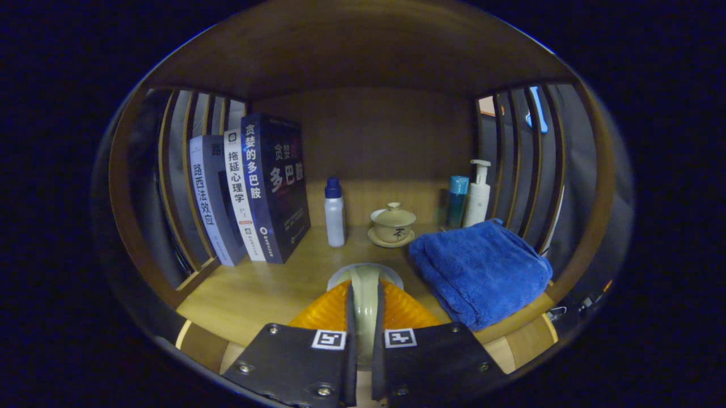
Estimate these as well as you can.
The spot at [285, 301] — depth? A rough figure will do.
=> 20 cm
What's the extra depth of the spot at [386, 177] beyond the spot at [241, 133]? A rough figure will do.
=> 20 cm
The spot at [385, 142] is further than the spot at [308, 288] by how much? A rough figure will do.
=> 14 cm
